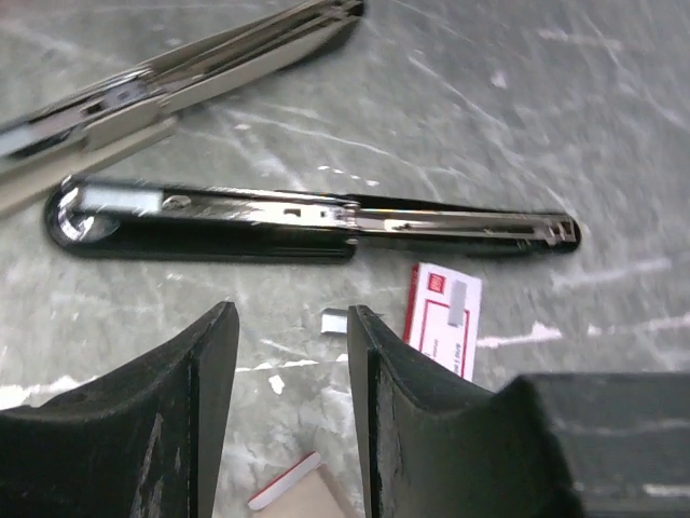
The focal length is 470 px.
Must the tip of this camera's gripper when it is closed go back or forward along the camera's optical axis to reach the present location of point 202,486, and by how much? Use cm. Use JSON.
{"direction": "back", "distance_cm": 4.8}

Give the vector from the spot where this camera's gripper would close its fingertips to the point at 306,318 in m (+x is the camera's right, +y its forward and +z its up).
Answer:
(-0.004, 0.098, -0.013)

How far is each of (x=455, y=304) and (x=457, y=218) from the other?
0.155 ft

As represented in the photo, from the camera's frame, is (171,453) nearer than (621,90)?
Yes

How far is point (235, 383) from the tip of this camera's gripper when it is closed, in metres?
0.096

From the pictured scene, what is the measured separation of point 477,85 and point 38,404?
322 mm

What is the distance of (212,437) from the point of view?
0.110 m

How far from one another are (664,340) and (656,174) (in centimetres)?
12.5

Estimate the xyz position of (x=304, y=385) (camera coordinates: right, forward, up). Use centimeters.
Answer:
(-2.1, 23.6, -6.4)

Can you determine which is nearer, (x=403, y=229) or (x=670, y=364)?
(x=403, y=229)

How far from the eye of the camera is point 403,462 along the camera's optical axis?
0.064 m

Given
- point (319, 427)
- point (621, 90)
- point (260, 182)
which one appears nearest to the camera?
point (319, 427)

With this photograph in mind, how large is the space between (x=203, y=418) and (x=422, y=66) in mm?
288

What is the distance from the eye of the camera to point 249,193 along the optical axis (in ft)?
0.728

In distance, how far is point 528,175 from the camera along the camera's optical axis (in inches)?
12.65

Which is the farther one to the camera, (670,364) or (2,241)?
(670,364)

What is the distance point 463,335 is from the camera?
0.259 metres

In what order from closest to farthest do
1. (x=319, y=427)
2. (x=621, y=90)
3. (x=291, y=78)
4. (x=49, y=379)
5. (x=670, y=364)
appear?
(x=49, y=379) → (x=319, y=427) → (x=291, y=78) → (x=670, y=364) → (x=621, y=90)

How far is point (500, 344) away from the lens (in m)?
0.278

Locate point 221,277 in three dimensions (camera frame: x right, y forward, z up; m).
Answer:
(-0.064, 0.239, -0.010)

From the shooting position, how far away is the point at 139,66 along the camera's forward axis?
22.8 centimetres

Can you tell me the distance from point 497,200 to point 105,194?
231mm

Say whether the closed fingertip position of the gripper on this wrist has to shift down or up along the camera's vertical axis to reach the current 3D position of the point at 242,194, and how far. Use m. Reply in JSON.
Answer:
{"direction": "up", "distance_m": 0.049}

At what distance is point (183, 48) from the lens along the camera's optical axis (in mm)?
237

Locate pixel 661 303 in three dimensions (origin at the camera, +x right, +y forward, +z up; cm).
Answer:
(20.9, 32.4, -3.0)

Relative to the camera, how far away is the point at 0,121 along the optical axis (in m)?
0.226
